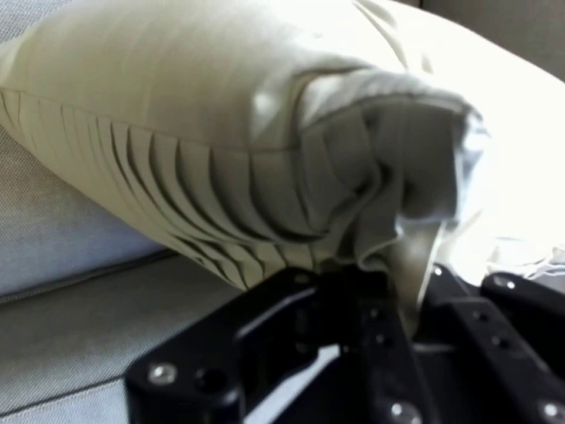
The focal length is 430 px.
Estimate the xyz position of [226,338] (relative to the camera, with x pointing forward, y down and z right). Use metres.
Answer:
(0.095, 0.028, -0.012)

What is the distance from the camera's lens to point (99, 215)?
311 millimetres

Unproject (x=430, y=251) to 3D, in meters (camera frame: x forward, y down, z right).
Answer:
(0.114, 0.010, 0.039)

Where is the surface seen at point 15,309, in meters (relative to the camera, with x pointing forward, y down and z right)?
(0.290, 0.065, -0.179)

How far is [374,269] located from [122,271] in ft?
0.852

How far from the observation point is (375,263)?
0.123 meters

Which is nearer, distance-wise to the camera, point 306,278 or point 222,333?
point 222,333

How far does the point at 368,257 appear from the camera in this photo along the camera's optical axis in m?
0.123

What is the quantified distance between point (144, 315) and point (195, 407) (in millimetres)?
239

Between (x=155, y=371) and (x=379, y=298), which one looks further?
(x=379, y=298)

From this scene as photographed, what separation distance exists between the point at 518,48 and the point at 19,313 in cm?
45.6

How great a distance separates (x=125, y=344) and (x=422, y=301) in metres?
0.231

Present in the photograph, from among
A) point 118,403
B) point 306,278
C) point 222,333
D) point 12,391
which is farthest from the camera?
point 12,391

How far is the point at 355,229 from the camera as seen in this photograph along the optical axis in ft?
0.392

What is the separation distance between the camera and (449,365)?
91mm

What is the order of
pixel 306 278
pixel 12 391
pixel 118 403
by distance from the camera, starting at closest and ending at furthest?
1. pixel 118 403
2. pixel 306 278
3. pixel 12 391

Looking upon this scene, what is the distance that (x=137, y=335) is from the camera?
11.55 inches

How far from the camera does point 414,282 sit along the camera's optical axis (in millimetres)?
119

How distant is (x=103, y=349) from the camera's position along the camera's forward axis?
0.920 ft

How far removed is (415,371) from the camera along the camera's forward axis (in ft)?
0.254

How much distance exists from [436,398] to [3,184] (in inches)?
11.05

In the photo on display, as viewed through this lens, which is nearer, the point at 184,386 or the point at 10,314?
the point at 184,386
